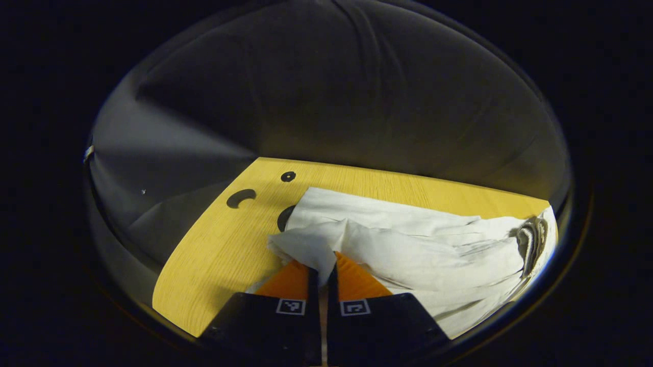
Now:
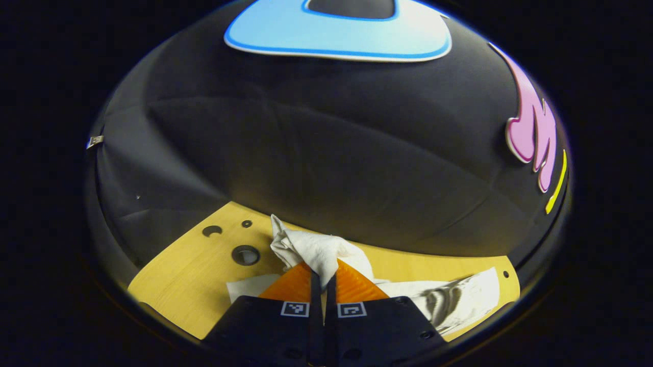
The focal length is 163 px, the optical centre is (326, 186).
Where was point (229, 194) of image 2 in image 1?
[256, 149]
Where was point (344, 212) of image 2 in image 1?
[426, 130]
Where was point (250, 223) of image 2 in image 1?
[292, 175]
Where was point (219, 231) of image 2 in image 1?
[252, 195]
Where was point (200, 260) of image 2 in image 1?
[230, 244]
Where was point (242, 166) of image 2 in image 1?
[272, 88]
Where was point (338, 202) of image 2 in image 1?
[421, 113]
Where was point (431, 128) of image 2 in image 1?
out of view
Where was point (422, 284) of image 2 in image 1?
[507, 221]
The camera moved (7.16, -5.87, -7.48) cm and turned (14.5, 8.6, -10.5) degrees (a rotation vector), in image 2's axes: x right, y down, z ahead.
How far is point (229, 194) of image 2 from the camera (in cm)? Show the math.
Same point in image 1: (256, 149)
Lens distortion: too large to triangulate
Depth by eye ≈ 30.3 cm
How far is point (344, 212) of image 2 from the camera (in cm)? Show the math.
Same point in image 1: (426, 130)
Lens distortion: too large to triangulate
Depth by eye ≈ 25.7 cm
